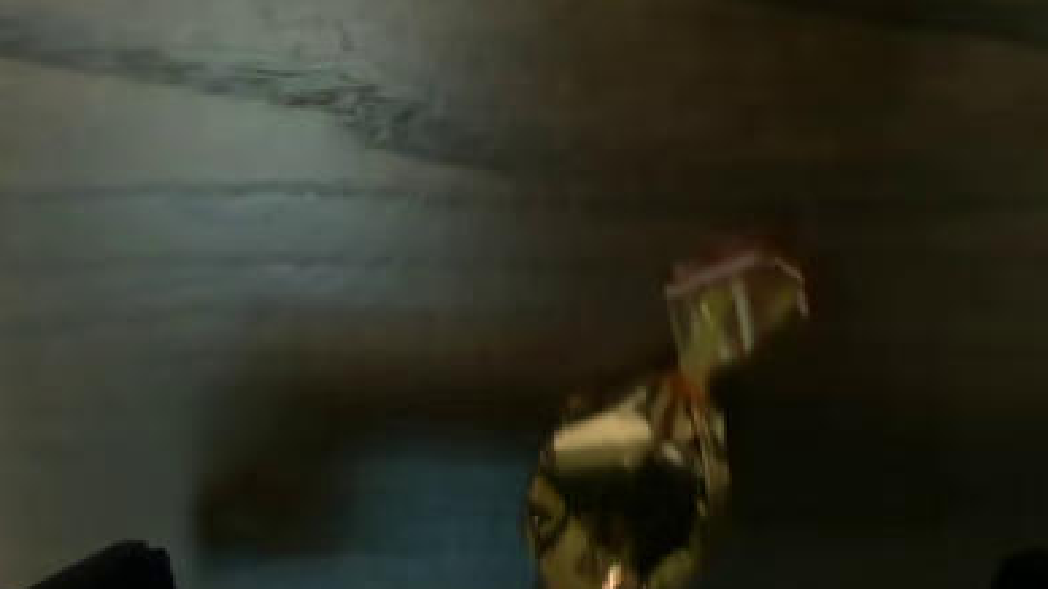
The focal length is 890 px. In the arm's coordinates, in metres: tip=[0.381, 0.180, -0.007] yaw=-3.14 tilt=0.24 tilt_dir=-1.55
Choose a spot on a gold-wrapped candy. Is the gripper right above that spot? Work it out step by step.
Gold-wrapped candy: at (630, 490)
Spot straight below the gripper: (600, 547)
Gap right in the image ≈ 0.003 m
Gap up in the image ≈ 0.009 m
Image right, in the arm's axes = (cos(yaw), sin(yaw)) = (cos(-3.14), sin(-3.14)) = (-1.000, -0.002)
Image up, in the arm's axes = (-sin(yaw), cos(yaw)) = (0.002, -1.000)
Move = gap right × image right + gap up × image up = 0.003 × (-1.000, -0.002) + 0.009 × (0.002, -1.000) = (-0.003, -0.009) m
Goal = tip + move = (0.381, 0.180) + (-0.003, -0.009) = (0.378, 0.171) m
Distance to move = √((-0.003)² + (-0.009)²) = 0.009 m
Lined up (within 0.02 m)? 0.009 < 0.02, so yes
